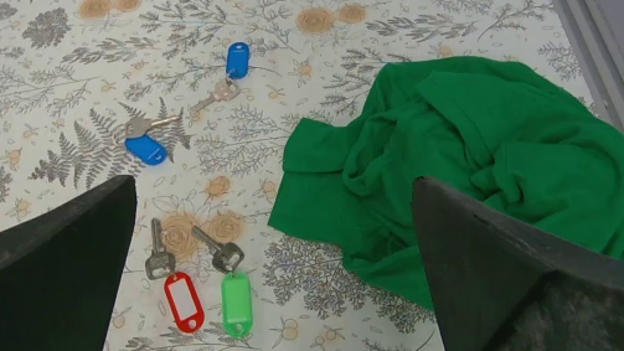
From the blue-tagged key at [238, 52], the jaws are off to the right as seen in the photo.
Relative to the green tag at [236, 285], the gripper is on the right.
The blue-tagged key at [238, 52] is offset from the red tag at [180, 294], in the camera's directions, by 4 centimetres right, 21 centimetres up and 12 centimetres forward.
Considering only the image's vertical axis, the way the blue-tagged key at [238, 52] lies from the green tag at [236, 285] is up.
